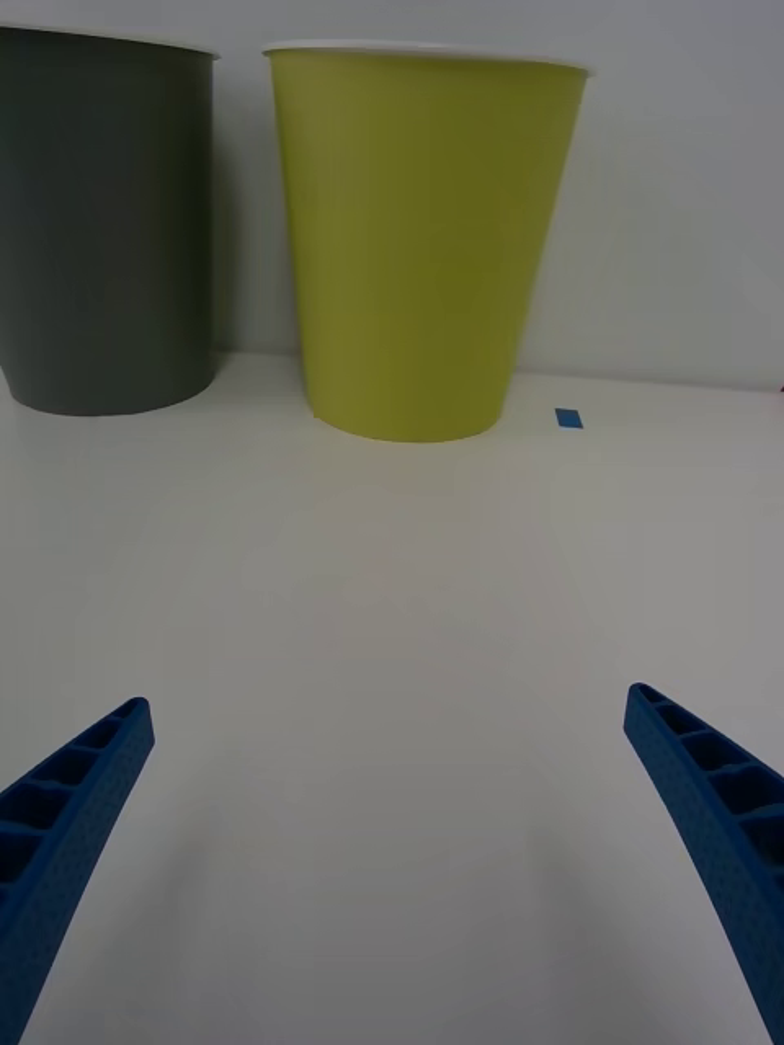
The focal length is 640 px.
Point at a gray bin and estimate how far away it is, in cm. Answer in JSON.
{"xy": [105, 229], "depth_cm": 40.5}
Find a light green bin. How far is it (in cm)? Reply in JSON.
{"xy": [423, 245], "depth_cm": 37.6}
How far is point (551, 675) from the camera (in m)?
0.272
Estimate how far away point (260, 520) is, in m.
0.363
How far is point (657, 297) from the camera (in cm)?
56.2
